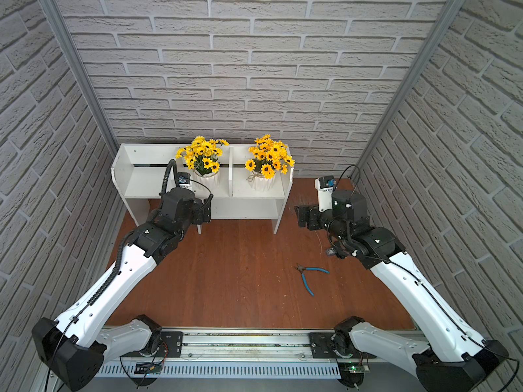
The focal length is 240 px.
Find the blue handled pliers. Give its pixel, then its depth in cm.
(302, 269), 91.7 cm
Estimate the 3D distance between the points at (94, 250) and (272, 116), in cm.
94.3
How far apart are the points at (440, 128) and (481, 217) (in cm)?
30.2
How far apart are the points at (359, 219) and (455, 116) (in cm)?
51.4
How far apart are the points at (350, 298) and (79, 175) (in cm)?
108.7
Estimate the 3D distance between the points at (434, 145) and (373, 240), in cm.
54.7
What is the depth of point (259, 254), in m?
0.960
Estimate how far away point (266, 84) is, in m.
0.914
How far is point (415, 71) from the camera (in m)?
0.838
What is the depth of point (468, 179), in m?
0.665
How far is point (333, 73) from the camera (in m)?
0.882
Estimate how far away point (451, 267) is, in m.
0.720
